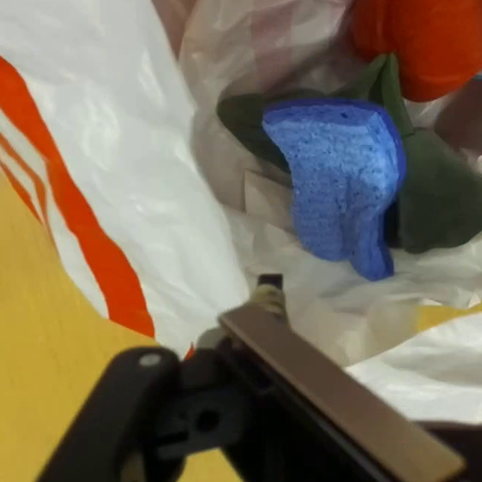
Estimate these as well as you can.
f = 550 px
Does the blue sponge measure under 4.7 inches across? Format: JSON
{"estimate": true}
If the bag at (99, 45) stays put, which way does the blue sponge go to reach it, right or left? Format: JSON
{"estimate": "left"}
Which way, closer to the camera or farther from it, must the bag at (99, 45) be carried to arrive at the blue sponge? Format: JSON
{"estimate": "farther"}
